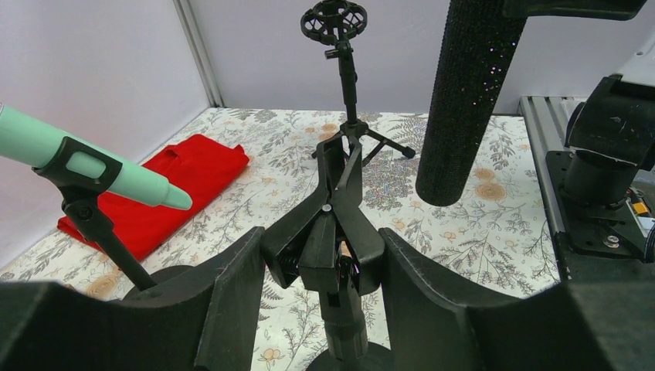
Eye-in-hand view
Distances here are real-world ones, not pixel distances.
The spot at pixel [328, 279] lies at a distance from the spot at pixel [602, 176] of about 40.4 cm.
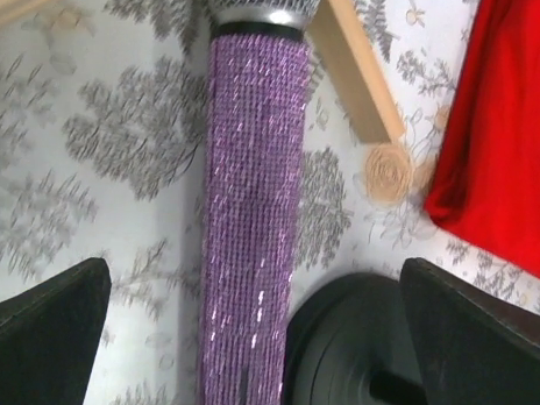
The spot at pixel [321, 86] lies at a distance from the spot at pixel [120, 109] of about 10.5 cm.
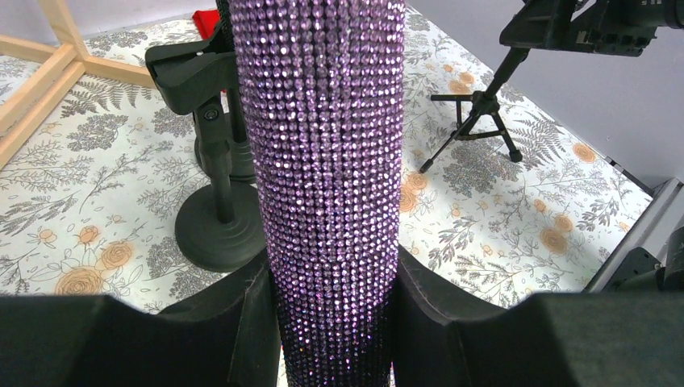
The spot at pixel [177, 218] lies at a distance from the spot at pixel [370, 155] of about 34.8 cm.
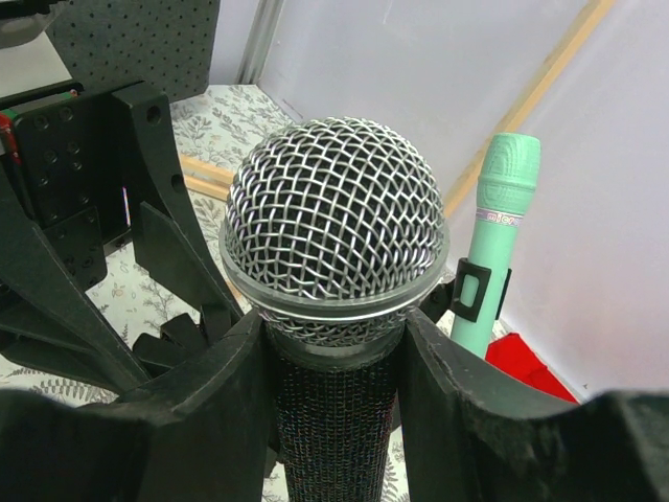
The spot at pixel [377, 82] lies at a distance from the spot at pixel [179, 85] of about 31.5 cm.
